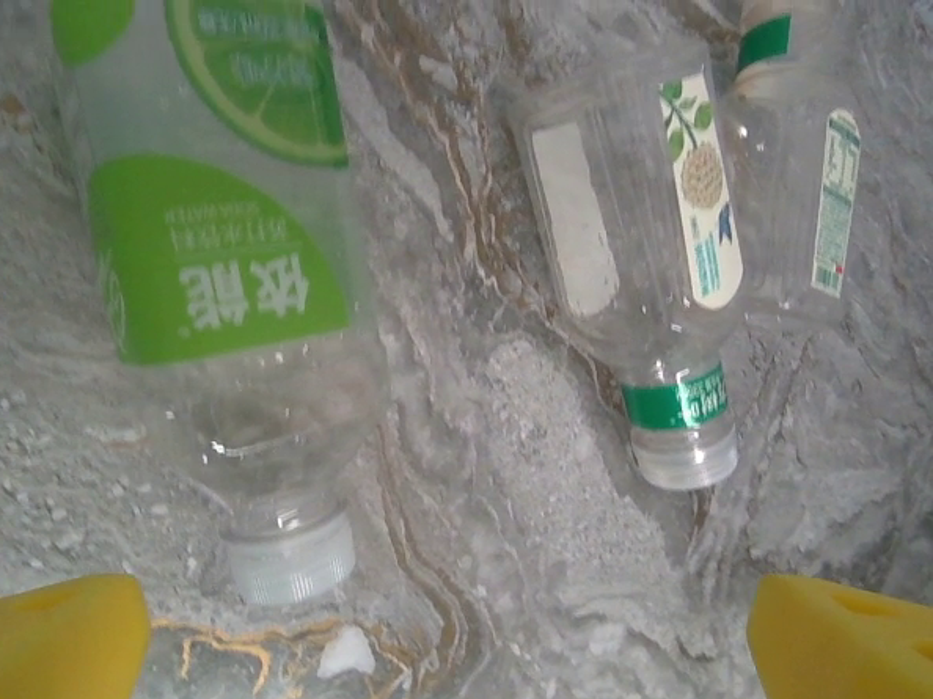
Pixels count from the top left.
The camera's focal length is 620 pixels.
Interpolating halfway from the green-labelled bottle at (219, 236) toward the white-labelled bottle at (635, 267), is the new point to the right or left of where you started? right
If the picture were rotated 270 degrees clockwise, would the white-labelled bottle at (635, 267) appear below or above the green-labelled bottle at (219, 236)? above
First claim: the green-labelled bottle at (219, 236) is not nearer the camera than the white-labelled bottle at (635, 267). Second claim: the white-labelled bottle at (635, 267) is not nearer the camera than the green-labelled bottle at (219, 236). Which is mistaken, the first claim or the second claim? the first claim
